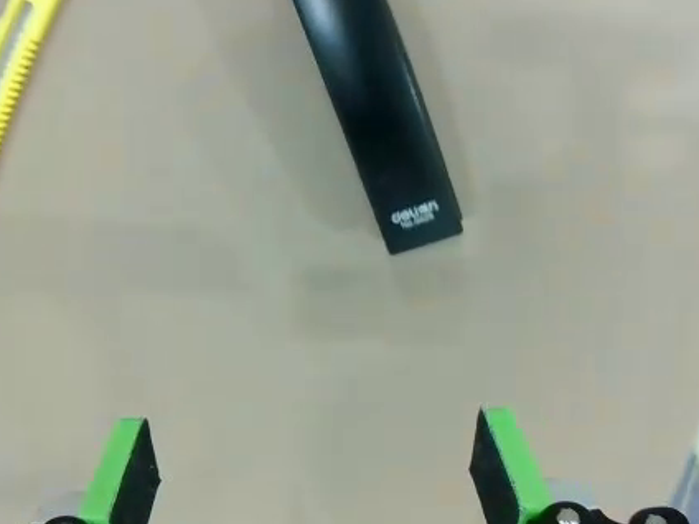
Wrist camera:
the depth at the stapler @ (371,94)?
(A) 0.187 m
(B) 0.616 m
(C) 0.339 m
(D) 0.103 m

(A)

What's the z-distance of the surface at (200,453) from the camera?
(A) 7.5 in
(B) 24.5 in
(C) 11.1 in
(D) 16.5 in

(C)

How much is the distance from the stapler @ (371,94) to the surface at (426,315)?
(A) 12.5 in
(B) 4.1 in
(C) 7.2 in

(B)

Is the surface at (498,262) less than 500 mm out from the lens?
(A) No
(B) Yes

(B)

